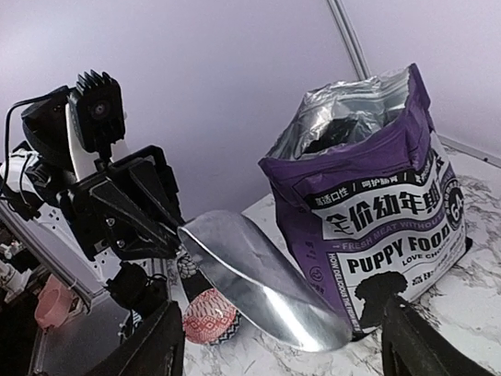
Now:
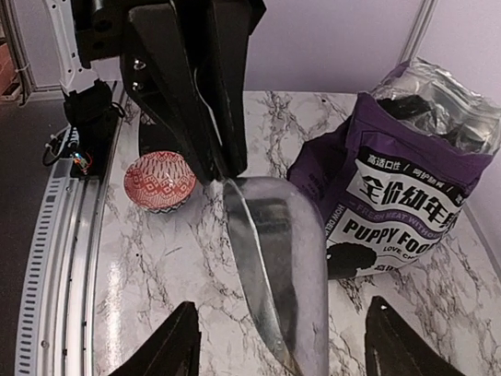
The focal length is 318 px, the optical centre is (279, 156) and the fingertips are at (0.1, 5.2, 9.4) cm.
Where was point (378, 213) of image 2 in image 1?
[363, 239]
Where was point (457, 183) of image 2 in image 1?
[402, 168]
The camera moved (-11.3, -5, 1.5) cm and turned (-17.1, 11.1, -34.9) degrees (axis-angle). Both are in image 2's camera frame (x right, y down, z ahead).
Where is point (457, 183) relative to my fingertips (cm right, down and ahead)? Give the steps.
Match in image 1: (402, 168)
Lens distortion: too large to triangulate
Depth ~ 27.4 cm
Right of the camera ~ 17.2 cm
Down from the camera ~ 2.6 cm
From the fingertips = (right, down, depth) - fingertips = (17.2, 2.6, 27.4) - (0.1, 5.2, 9.4) = (17.1, -2.6, 18.0) cm
Between the fingers? no
